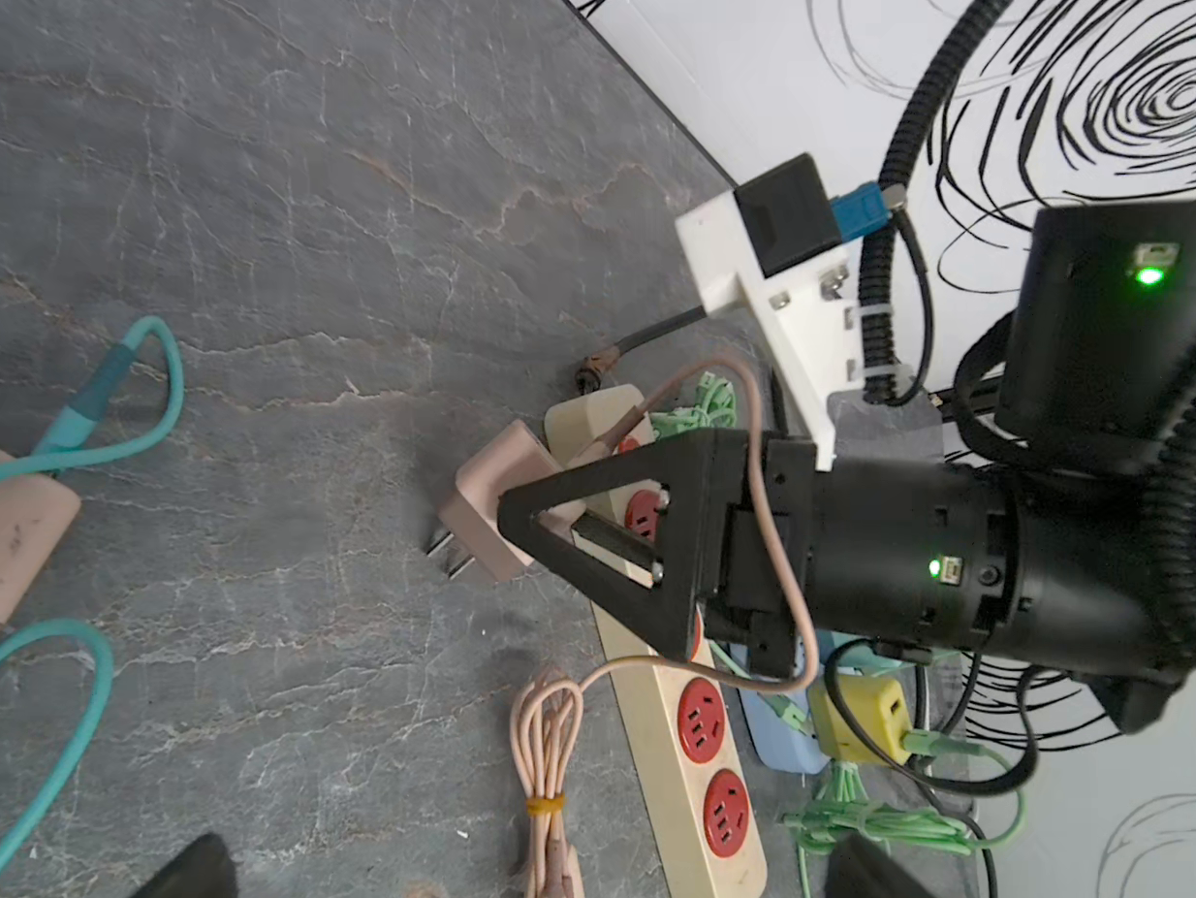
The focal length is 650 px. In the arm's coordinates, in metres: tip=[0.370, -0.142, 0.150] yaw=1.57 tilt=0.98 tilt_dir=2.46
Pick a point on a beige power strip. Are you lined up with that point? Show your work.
Beige power strip: pixel (698, 802)
Spot straight below the gripper: (211, 751)
Error right in the image ~ 0.215 m
Error up in the image ~ -0.039 m
Image right, in the arm's axes = (cos(yaw), sin(yaw)) = (cos(1.57), sin(1.57)) = (0.001, 1.000)
Image up, in the arm's axes = (-sin(yaw), cos(yaw)) = (-1.000, 0.001)
Move = error right * image right + error up * image up = 0.215 * (0.001, 1.000) + (-0.039) * (-1.000, 0.001) = (0.039, 0.215) m
Target = tip + move = (0.370, -0.142) + (0.039, 0.215) = (0.409, 0.073) m
Distance to move = sqrt(0.039**2 + 0.215**2) = 0.219 m
Lined up (within 0.02 m)? 0.219 >= 0.02, so no
